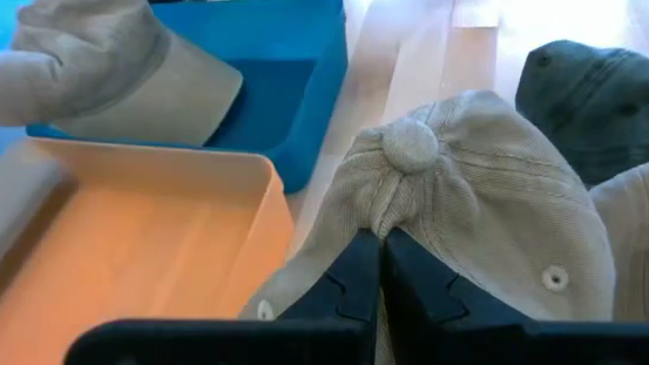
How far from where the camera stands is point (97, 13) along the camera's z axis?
12.87 inches

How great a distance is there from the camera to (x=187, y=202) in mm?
336

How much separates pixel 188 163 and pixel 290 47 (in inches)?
7.43

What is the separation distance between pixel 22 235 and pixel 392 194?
38.2 cm

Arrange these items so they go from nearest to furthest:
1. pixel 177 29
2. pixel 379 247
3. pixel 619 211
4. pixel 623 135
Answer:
pixel 379 247 → pixel 619 211 → pixel 623 135 → pixel 177 29

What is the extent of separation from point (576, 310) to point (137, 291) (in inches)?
11.51

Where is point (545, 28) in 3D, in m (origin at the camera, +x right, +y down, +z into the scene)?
(0.215, -0.150, 0.356)

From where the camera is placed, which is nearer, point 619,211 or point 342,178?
point 342,178

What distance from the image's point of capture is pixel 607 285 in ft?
0.336

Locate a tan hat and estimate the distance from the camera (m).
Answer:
(459, 202), 0.109 m

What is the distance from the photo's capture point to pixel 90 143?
1.006 feet

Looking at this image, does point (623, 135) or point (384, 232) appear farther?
point (623, 135)

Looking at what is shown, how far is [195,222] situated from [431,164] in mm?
260

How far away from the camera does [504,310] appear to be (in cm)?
6.0

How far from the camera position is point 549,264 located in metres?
0.106

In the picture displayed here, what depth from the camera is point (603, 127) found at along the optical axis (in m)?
0.225

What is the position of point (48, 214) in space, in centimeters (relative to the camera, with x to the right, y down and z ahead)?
(-25.7, 3.0, 36.6)

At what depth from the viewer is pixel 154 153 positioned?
287 millimetres
